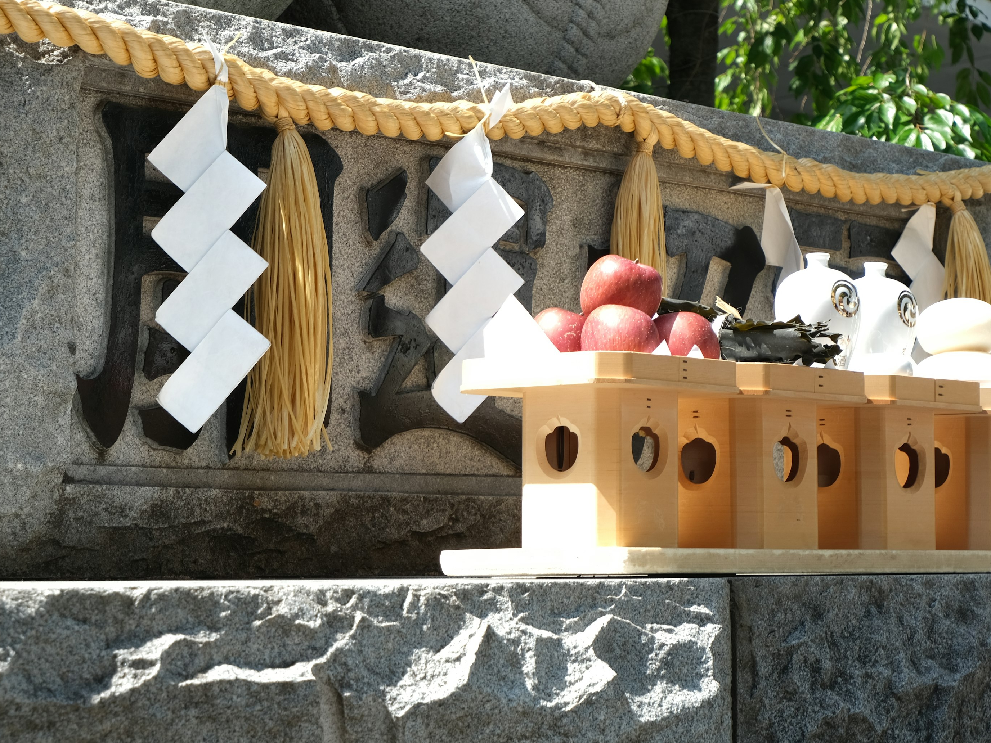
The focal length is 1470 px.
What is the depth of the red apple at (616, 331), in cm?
201.0
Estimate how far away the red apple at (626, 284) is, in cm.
211.9
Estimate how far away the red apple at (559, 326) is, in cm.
212.7
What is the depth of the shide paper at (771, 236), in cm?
285.2
